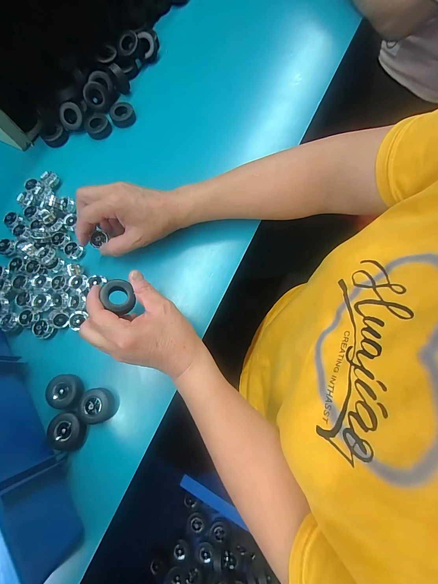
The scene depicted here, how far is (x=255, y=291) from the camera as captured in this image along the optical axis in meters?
0.566

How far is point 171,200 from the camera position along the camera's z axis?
329 mm

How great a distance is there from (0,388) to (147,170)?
0.597 m

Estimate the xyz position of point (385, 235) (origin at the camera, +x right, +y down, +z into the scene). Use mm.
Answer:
(137, -46, 226)

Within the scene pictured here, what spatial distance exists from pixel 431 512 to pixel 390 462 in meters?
0.024

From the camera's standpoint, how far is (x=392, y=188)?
26.0cm

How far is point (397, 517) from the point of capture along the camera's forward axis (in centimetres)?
14.1

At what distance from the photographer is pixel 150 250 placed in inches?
14.96

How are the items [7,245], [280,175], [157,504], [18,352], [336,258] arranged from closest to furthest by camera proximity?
[336,258]
[280,175]
[18,352]
[7,245]
[157,504]

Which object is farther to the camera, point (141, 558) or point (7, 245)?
point (141, 558)

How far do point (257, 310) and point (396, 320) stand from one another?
391 mm

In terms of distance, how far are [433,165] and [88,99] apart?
0.497 m

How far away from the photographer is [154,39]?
474mm

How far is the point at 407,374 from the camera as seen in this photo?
16.1cm

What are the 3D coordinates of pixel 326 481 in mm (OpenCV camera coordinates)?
(72, 128, 185)

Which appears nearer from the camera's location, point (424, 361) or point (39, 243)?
point (424, 361)

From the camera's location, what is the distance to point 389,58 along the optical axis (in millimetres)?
599

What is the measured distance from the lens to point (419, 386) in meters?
0.153

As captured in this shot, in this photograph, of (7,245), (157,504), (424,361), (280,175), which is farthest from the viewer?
(157,504)

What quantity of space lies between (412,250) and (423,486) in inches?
5.59

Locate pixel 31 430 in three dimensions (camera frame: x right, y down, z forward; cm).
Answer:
(-21.6, 15.9, 31.6)

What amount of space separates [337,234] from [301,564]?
17.32 inches

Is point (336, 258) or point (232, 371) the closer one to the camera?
point (336, 258)
